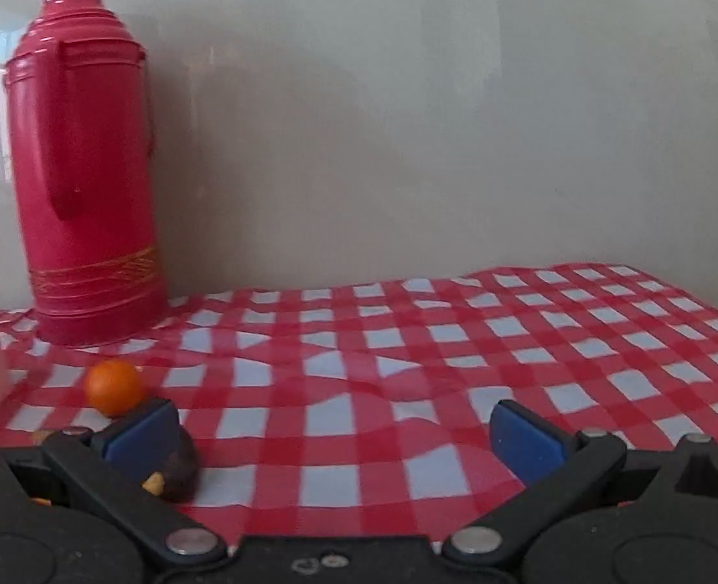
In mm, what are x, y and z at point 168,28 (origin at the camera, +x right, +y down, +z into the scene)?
(-213, -300, 456)

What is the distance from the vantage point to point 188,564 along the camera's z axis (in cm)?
5.1

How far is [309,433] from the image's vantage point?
0.922ft

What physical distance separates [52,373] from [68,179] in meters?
0.166

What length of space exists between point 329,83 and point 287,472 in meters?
0.411

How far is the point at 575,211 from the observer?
22.20 inches

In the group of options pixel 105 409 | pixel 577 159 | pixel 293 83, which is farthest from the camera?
pixel 577 159

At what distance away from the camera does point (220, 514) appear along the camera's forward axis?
213 mm

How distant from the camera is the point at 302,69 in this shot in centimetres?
48.8

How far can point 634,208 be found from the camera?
0.569 meters

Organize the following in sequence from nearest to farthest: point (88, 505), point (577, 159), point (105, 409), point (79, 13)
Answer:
1. point (88, 505)
2. point (105, 409)
3. point (79, 13)
4. point (577, 159)

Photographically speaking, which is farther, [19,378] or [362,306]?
[362,306]

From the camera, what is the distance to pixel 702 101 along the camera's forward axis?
20.81 inches

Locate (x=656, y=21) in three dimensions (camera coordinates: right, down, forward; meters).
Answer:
(0.416, -0.369, 0.490)

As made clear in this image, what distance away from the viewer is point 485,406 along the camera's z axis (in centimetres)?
29.5

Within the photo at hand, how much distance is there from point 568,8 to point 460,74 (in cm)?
18.2

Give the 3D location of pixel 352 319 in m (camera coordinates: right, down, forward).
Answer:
(-0.006, 0.025, 0.447)

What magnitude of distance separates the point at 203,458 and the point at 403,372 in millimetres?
147

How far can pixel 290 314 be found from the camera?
0.462 m

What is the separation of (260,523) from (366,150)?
41.6 centimetres

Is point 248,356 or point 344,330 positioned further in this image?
point 344,330

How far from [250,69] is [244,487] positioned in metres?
0.432
